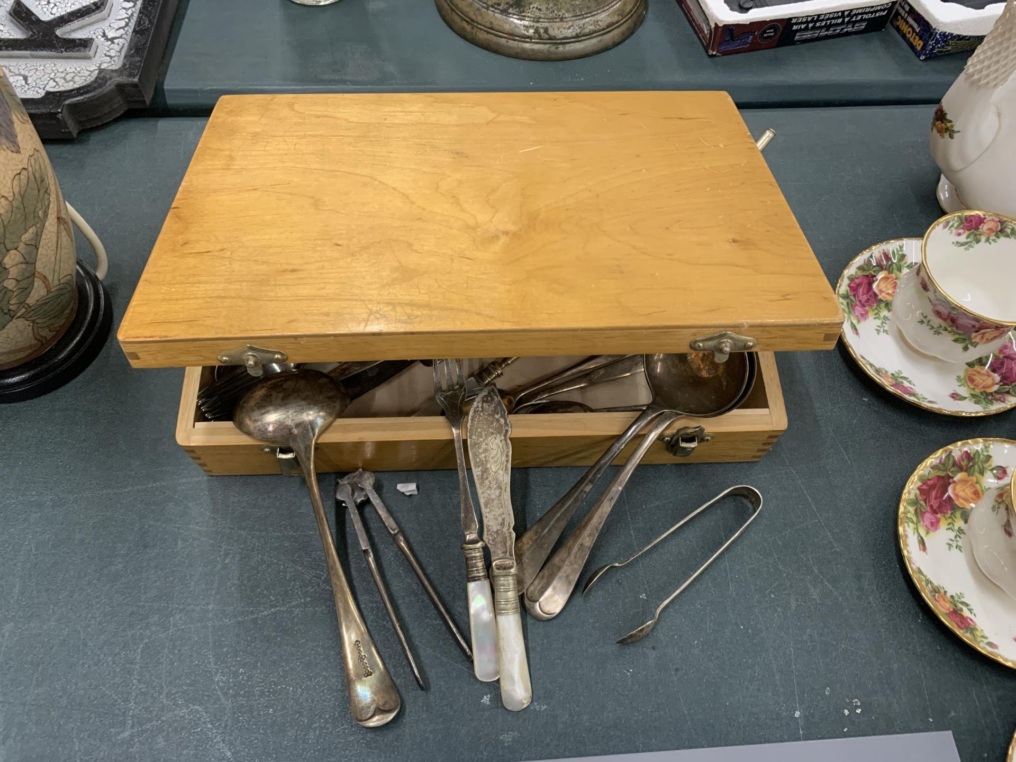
Q: What's the span of the wooden box lid seen at (x=474, y=229) along its longest direction?
A: 32.9 cm
Q: Tell me the distance between the camera and the wooden box lid seen at (x=474, y=229).
A: 46.2 cm
